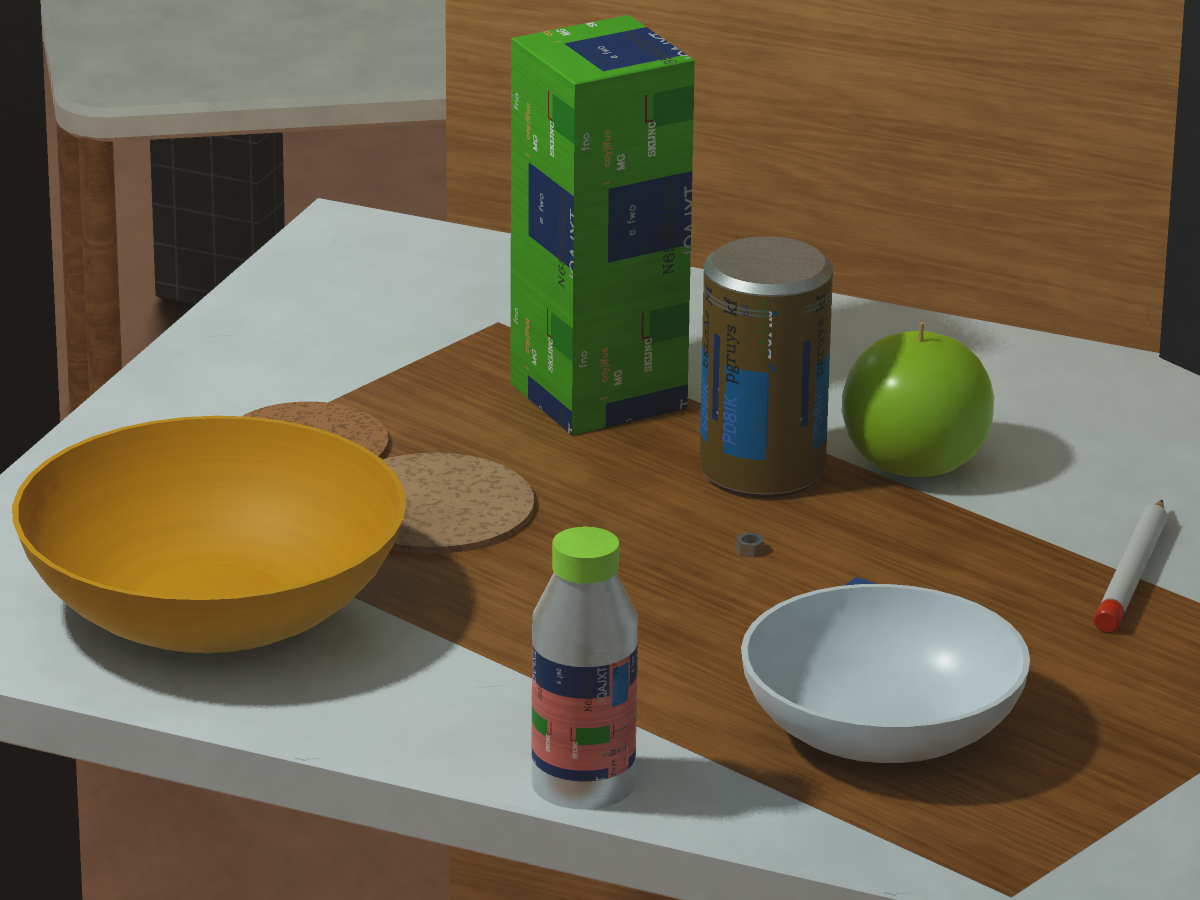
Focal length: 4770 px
**Pixel (916, 809) closer than 4 m to the lens?**
yes

**How far is it from pixel (916, 809) over to the marker at (1130, 568) (meters)?**
0.24 m

**what is distance of the box at (601, 222) to the camera
[meters]**
2.48 m

**Distance of the bowl at (884, 670) relative to the box at (601, 222) (meters)?**
0.32 m

**Judging from the image, how far is pixel (143, 0) from pixel (602, 383) (meters)?**
1.60 m

**What's the depth to the bowl at (884, 670) (meters)?**
2.30 m

**Can you tell how far pixel (626, 673) is from the camera (meters)?**
2.17 m

**What distance is there between pixel (997, 668) and pixel (626, 673) (meters)?**
0.20 m

